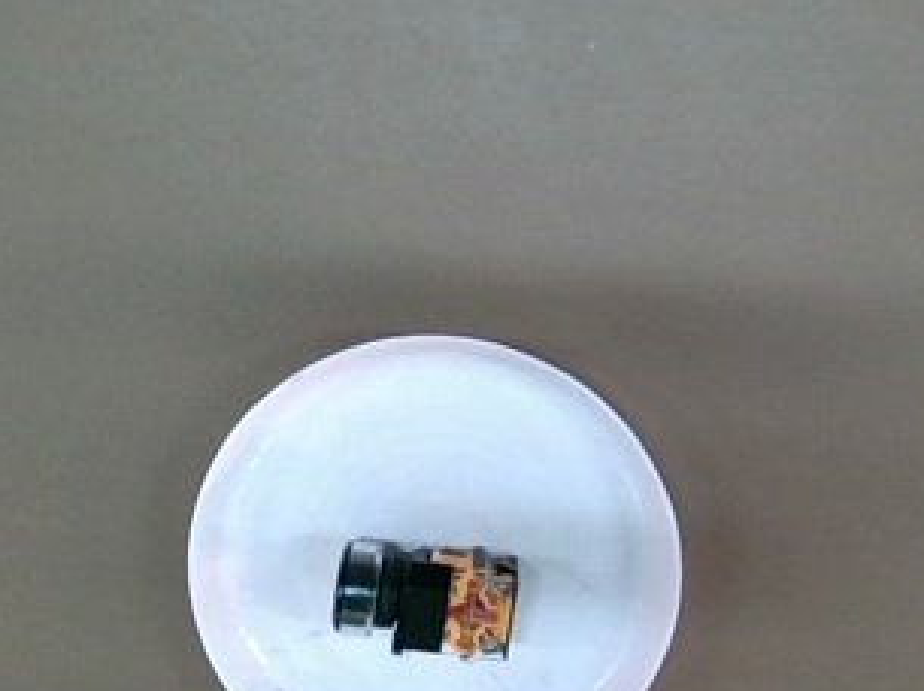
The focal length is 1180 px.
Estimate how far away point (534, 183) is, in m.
0.42
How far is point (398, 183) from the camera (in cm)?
42.4
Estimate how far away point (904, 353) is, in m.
0.44
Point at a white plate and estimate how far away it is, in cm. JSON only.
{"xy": [410, 440], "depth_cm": 44.1}
